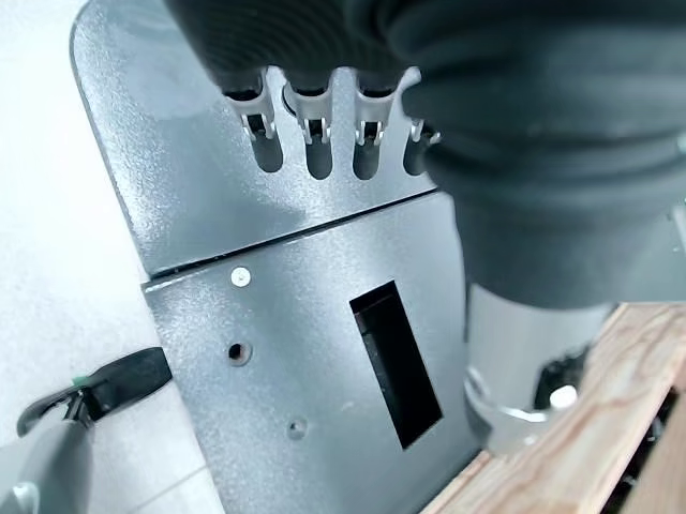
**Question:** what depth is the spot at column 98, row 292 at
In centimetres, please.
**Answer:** In this image, the depth of the spot at column 98, row 292 is roughly 16.7 cm.

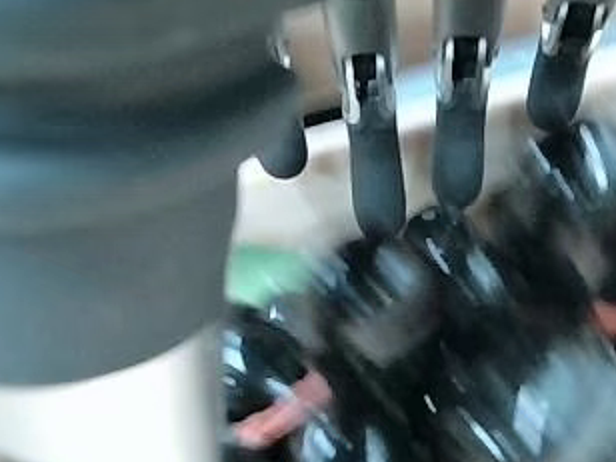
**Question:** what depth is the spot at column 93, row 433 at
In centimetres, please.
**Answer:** In this image, the depth of the spot at column 93, row 433 is roughly 6.7 cm.

